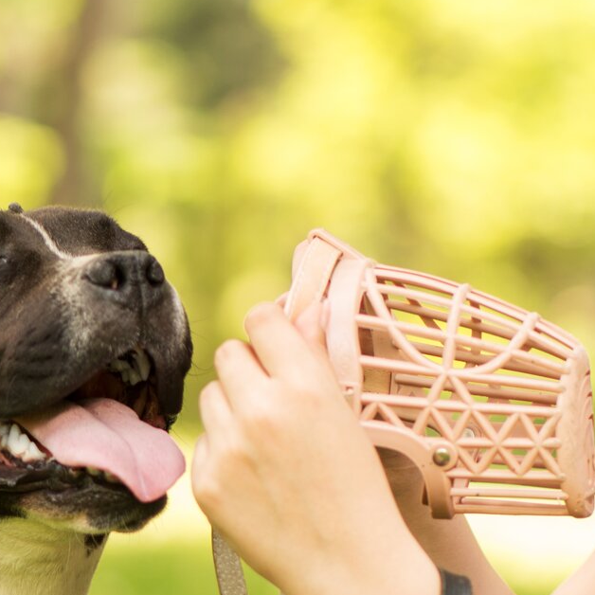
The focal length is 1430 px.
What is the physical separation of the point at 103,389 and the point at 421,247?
1687 cm

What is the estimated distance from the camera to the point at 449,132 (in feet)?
46.8

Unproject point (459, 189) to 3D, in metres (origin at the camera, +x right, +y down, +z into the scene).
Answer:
(1.65, -1.10, 14.54)

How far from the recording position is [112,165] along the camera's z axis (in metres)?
16.6

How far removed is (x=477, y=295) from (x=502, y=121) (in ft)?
40.7

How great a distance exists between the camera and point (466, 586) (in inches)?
62.5

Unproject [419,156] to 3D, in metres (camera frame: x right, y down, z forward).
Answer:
(1.27, -1.46, 14.79)

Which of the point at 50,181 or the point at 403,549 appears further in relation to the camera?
the point at 50,181

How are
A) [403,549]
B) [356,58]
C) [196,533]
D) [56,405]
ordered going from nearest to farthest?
[403,549] < [56,405] < [196,533] < [356,58]

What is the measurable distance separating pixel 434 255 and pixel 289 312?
666 inches

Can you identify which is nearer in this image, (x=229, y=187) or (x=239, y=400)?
(x=239, y=400)

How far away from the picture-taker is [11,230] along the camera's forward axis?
2364 mm

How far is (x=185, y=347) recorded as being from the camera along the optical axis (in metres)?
2.34

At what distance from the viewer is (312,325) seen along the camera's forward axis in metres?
1.75

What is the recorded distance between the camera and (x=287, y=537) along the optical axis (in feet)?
5.29

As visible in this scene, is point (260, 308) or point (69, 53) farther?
point (69, 53)

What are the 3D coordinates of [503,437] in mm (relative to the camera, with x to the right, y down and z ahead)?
(250, 170, 1721)

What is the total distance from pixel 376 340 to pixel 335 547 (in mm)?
345

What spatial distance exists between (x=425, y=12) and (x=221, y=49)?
7835 mm

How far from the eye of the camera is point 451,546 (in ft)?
6.81

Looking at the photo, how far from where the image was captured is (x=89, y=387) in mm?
2319

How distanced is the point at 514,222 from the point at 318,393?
44.9 ft

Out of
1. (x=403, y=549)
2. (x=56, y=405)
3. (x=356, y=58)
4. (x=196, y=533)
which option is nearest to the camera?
(x=403, y=549)
